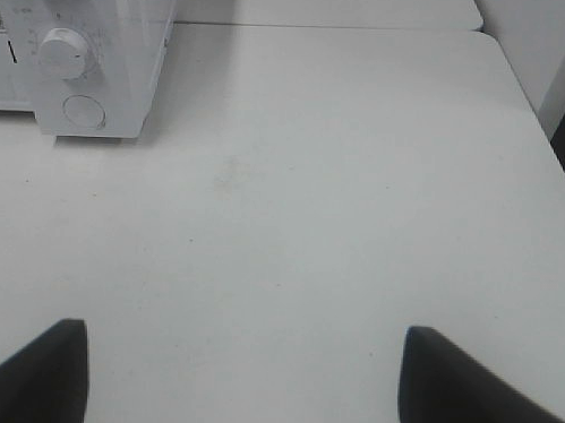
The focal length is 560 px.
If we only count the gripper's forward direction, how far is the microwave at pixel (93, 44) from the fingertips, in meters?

0.38 m

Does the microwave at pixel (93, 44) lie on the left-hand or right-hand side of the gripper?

Left

